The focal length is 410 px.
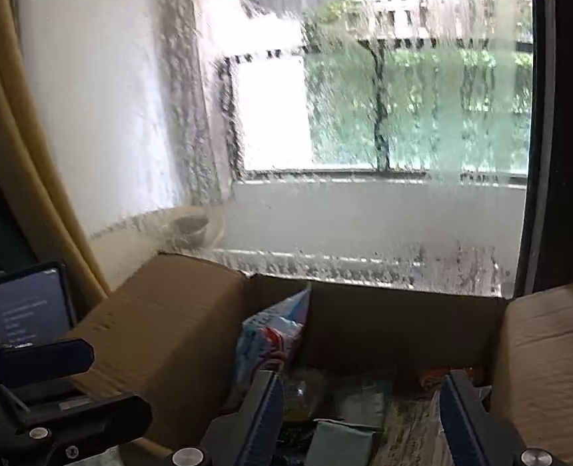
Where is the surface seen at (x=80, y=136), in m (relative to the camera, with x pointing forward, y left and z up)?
(0.581, 0.329, 0.155)

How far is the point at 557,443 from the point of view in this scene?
0.177 m

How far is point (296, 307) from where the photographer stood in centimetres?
39.7

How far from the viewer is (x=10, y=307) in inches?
17.83

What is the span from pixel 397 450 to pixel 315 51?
39.5 cm

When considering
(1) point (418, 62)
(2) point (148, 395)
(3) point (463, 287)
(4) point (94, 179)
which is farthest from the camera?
(4) point (94, 179)

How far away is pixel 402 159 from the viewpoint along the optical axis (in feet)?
1.391

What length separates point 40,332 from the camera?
1.500 feet

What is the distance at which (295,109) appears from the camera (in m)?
0.454

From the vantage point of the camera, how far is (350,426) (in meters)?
0.326

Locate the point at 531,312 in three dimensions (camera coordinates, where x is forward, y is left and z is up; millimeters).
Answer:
(298, -205, -65)

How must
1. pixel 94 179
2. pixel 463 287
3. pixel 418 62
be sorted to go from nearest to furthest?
1. pixel 418 62
2. pixel 463 287
3. pixel 94 179

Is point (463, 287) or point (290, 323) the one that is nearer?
point (290, 323)

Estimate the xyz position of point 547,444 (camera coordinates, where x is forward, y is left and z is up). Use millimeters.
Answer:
(182, -150, -124)

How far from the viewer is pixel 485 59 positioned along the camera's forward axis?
1.116 ft

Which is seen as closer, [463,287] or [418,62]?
[418,62]

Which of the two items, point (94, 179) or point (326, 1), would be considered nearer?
point (326, 1)

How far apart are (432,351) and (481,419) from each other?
0.333 m

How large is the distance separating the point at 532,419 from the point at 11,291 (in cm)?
58.3

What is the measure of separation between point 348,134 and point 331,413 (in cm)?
29.3

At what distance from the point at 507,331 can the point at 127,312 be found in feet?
1.159

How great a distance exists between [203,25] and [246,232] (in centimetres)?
28.0

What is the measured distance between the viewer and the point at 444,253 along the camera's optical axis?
44.8 cm
